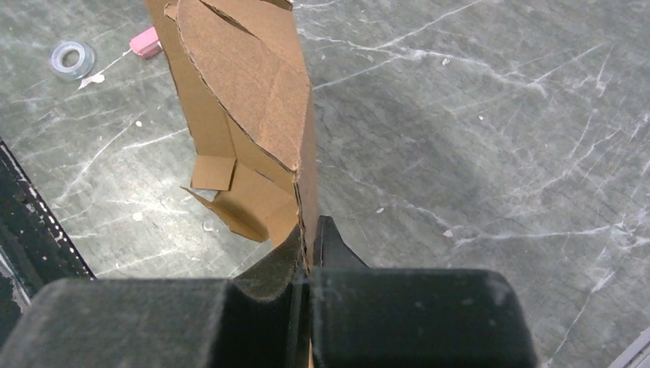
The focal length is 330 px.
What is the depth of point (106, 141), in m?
0.378
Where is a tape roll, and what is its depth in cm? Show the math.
Location: (68, 73)
Endpoints: (50, 60), (94, 60)
Apparent size = 94 - 50 = 44 px
True size: about 5.1 cm
Depth = focal length * true size / apparent size = 330 * 5.1 / 44 = 38.2 cm
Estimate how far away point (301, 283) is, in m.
0.077
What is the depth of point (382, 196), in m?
0.357
